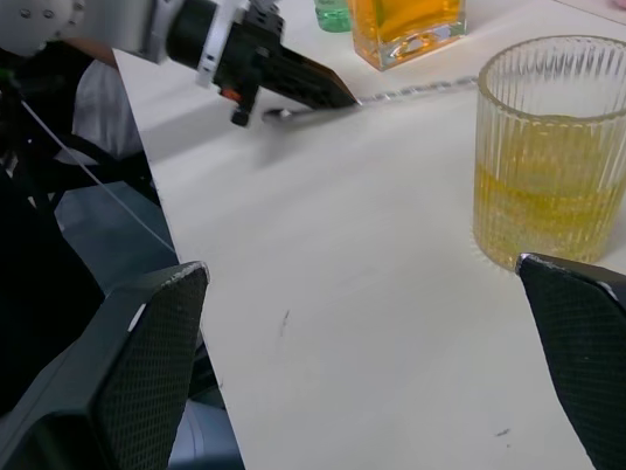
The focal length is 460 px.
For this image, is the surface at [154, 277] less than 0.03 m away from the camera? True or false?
false
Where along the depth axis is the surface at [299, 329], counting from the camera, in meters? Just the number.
0.238
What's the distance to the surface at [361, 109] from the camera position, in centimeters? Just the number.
36.5
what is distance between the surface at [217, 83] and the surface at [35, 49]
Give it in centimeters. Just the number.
11.9
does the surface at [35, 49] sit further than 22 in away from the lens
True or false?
false
